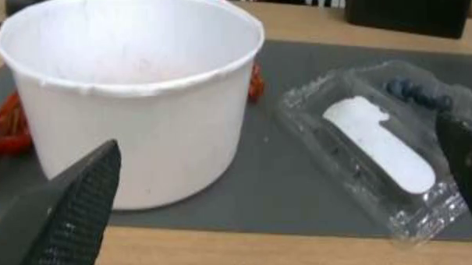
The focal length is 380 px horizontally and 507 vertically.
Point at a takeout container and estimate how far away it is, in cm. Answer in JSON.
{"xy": [141, 68], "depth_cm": 44.5}
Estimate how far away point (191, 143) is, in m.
0.287
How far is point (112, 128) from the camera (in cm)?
25.8
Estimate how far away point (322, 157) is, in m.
0.359
